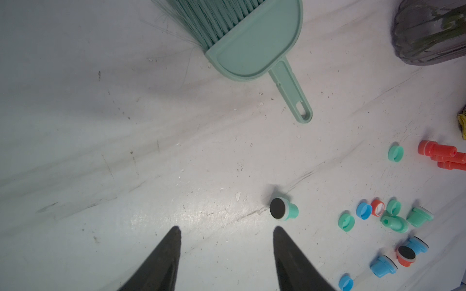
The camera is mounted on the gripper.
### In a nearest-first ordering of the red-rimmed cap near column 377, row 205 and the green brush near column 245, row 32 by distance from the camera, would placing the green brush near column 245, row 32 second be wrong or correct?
wrong

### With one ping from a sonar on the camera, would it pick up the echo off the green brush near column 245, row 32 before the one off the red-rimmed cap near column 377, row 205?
yes

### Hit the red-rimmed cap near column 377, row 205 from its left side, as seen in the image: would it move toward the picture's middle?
no

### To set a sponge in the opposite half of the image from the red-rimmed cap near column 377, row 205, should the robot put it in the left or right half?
left

